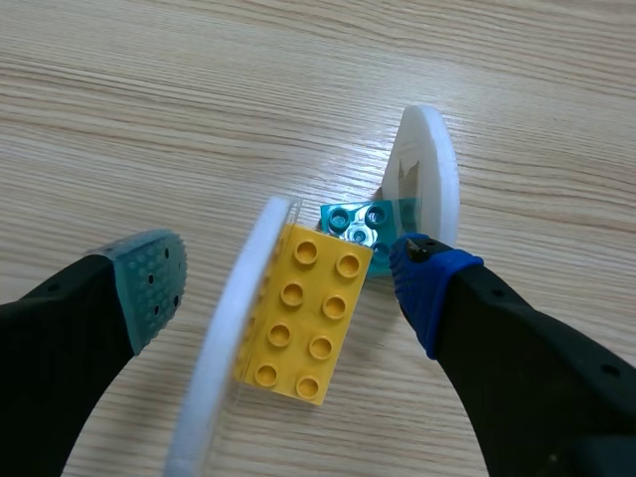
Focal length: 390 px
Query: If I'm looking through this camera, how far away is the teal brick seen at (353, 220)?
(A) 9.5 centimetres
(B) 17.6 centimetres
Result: (B)
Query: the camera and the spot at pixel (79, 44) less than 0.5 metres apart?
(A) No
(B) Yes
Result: (B)
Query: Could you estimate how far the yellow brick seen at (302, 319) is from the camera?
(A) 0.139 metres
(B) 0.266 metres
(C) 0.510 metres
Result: (A)
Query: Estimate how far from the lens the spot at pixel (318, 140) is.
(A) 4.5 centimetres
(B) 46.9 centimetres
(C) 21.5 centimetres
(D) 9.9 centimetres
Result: (C)
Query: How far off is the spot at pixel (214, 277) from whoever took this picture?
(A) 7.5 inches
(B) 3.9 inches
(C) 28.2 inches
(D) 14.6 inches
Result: (A)
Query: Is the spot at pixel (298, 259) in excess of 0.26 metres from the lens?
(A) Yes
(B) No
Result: (B)
